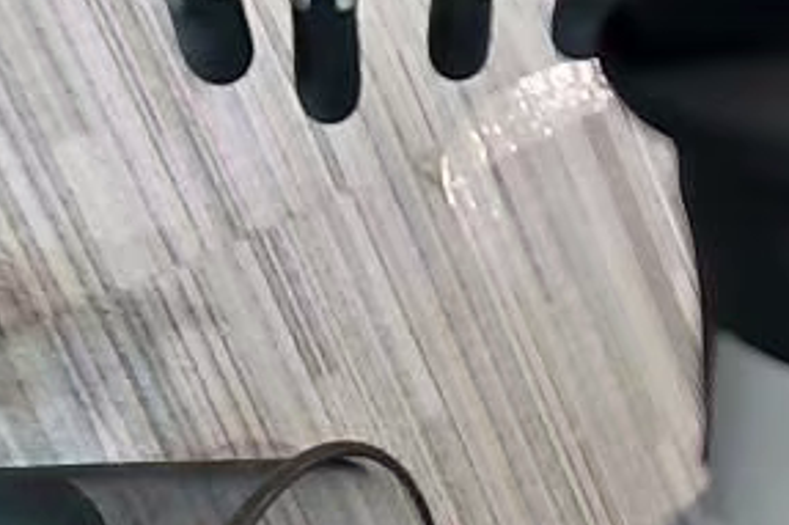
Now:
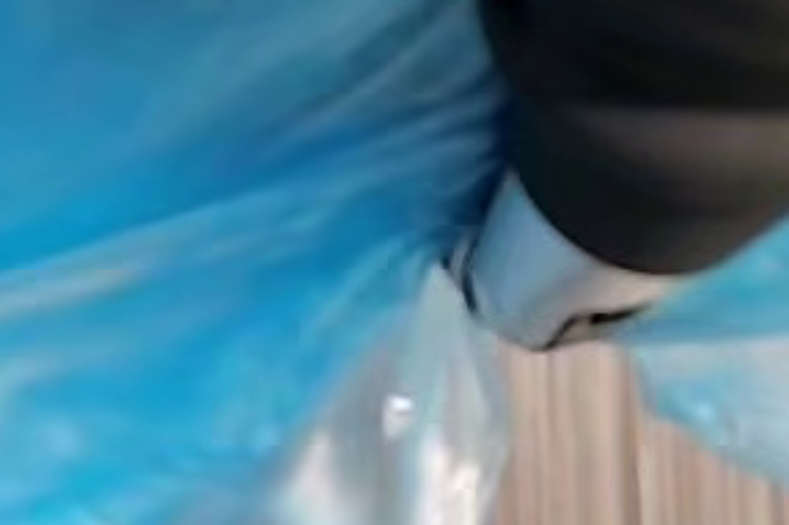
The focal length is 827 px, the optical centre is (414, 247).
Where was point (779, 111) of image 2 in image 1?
on the gripper
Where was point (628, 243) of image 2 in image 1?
on the gripper
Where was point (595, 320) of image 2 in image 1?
on the gripper
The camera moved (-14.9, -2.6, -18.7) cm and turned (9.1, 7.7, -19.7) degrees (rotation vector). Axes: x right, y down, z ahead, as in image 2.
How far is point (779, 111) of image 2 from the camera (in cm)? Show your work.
Same point in image 1: it moves with the camera, so can't triangulate
Estimated depth ≈ 5.7 cm
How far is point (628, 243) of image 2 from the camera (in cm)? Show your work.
Same point in image 1: it moves with the camera, so can't triangulate
Estimated depth ≈ 7.4 cm
